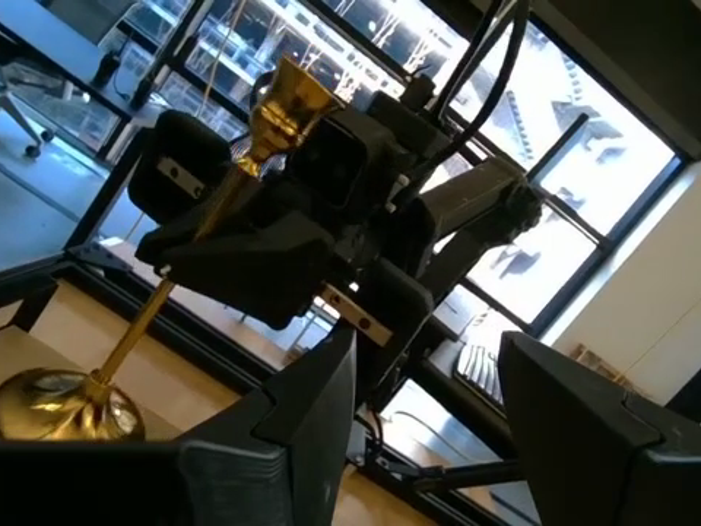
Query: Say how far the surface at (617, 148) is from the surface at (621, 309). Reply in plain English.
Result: roughly 1.16 metres
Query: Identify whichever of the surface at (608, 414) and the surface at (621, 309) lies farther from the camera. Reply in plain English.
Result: The surface at (621, 309).
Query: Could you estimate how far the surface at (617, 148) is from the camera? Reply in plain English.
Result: Looks like 3.27 metres.
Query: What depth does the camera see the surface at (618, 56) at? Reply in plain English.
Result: Maybe 3.05 metres.
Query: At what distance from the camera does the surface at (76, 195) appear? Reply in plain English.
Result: The surface at (76, 195) sits about 2.82 metres away.
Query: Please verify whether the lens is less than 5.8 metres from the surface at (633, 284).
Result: Yes.
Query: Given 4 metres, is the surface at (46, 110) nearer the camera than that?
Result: Yes.
